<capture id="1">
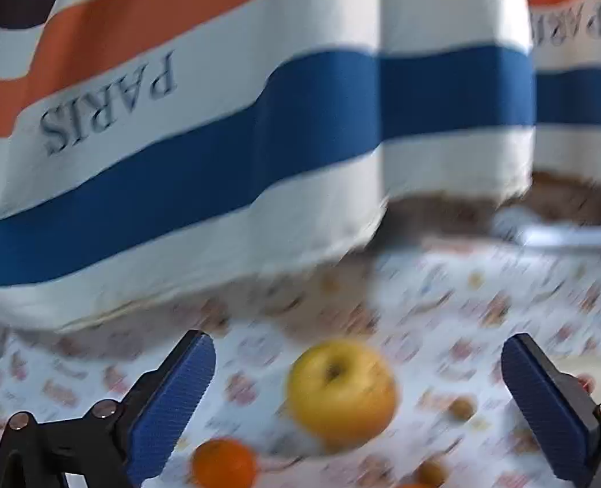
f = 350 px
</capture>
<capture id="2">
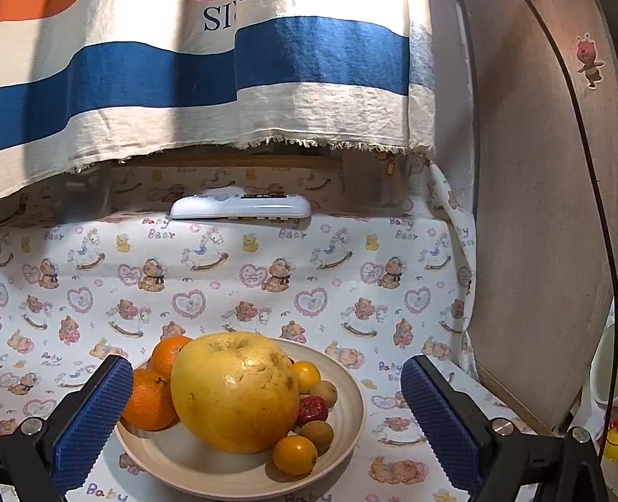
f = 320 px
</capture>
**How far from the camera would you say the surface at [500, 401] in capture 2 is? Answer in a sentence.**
The camera is separated from the surface at [500, 401] in capture 2 by 26.4 cm.

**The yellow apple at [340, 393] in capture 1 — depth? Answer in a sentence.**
Measured from the camera, the yellow apple at [340, 393] in capture 1 is 23.5 cm away.

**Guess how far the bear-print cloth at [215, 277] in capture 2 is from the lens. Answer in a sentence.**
The camera's distance to the bear-print cloth at [215, 277] in capture 2 comes out to 32.2 cm.

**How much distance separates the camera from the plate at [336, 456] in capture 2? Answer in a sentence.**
The depth of the plate at [336, 456] in capture 2 is 18.2 cm.

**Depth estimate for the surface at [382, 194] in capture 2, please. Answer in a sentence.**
The camera sees the surface at [382, 194] in capture 2 at a depth of 35.6 cm.

